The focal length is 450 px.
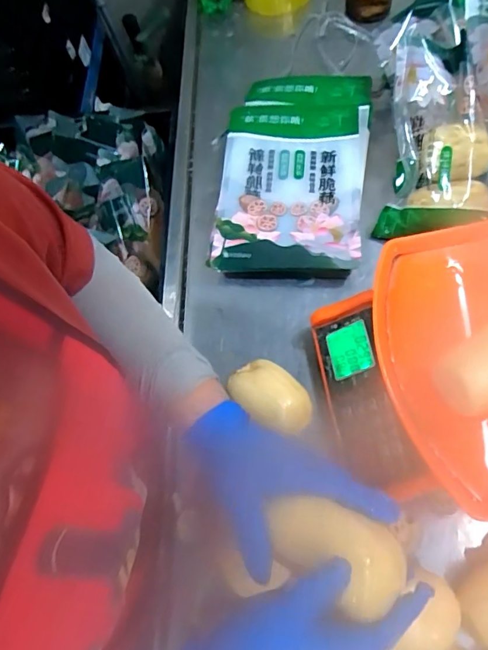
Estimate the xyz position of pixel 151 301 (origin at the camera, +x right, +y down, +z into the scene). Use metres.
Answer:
(-0.079, -0.022, 0.416)

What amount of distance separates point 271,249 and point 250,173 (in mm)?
132

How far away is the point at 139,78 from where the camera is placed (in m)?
1.021

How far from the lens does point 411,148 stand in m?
0.584

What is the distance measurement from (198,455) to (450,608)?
0.290m

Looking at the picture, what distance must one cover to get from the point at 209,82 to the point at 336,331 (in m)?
0.618

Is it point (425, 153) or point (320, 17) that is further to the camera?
point (320, 17)

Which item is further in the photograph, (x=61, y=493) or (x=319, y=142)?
(x=319, y=142)

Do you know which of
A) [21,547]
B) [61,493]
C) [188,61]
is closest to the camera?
[21,547]

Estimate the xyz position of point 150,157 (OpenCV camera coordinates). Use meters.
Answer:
(-0.145, -0.273, 0.749)

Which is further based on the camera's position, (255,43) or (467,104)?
(255,43)

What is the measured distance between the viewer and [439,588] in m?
0.412

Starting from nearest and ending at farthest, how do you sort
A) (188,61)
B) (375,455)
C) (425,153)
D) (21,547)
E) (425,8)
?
(21,547), (375,455), (425,153), (425,8), (188,61)

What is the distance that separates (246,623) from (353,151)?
608 mm

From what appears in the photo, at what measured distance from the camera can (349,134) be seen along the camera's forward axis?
0.661 metres

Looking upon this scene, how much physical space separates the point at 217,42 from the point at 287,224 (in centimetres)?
47.0

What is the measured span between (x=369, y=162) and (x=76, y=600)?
657 millimetres

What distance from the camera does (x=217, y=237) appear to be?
24.37 inches

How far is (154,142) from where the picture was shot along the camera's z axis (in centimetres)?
74.3

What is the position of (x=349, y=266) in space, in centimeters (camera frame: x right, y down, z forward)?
(14.2, -7.7, 57.1)

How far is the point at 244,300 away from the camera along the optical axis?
610mm

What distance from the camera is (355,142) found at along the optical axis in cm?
66.2

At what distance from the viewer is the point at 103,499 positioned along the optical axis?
287 mm
